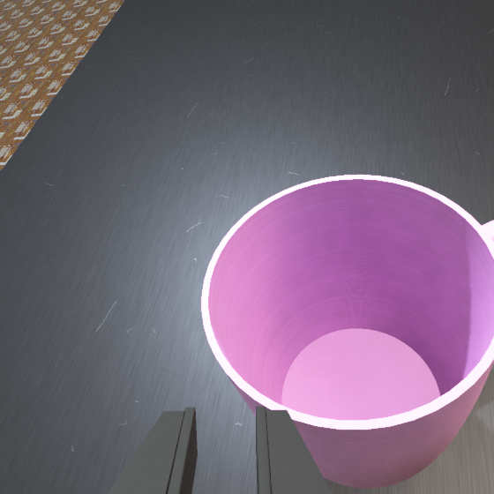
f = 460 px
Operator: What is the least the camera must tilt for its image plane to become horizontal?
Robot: Around 41°.
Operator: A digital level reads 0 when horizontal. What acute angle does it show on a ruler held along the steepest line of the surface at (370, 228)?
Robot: Around 89°.
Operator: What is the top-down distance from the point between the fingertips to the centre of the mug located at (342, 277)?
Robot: Around 2.0 inches.
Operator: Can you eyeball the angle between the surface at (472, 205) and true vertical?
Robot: Around 90°.
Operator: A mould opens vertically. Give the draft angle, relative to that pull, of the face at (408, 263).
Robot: Around 2°.
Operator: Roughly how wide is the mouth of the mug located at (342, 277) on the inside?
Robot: Around 3.0 inches.
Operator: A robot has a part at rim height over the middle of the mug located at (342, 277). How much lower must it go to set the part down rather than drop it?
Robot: Around 3.4 inches.
